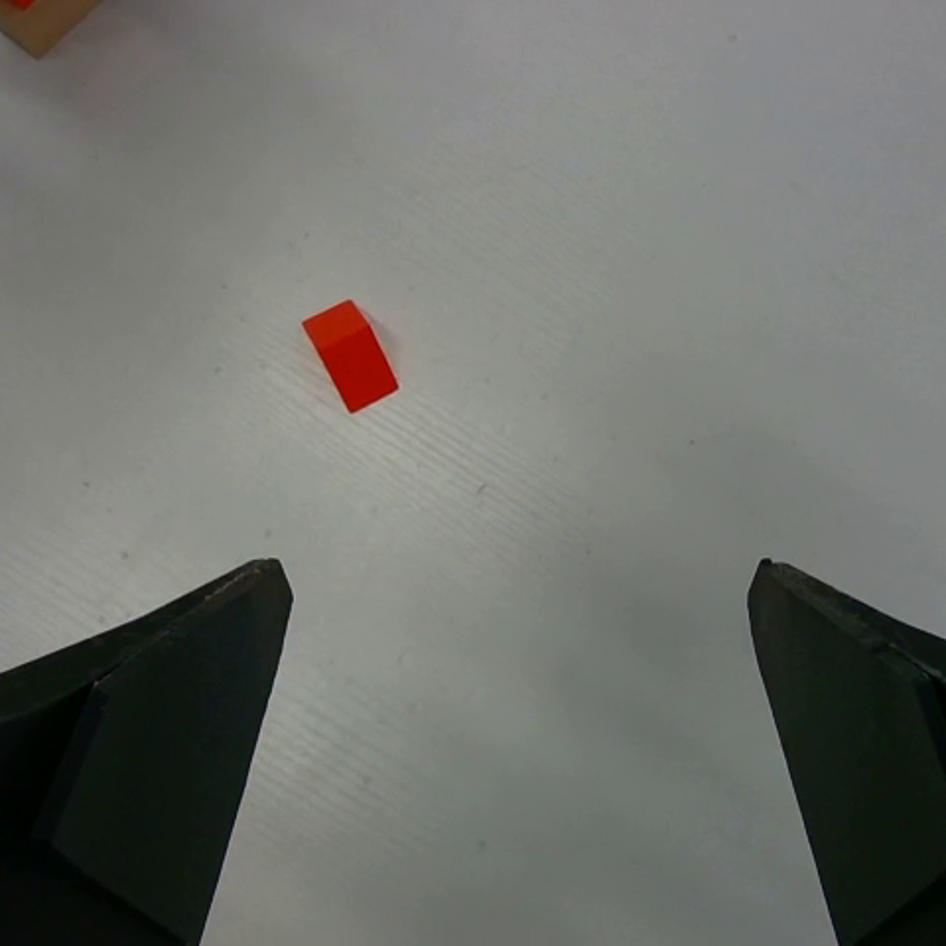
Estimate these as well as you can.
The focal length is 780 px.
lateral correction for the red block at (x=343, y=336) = Left
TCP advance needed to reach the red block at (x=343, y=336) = 0.173 m
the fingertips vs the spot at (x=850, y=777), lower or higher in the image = Higher
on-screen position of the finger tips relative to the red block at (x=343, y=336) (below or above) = Below
